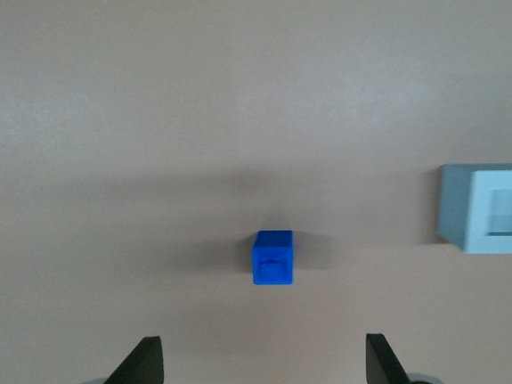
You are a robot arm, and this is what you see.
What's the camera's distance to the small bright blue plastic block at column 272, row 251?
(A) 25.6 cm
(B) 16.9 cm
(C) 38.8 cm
C

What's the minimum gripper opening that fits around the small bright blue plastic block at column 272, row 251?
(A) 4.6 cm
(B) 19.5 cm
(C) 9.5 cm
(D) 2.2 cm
A

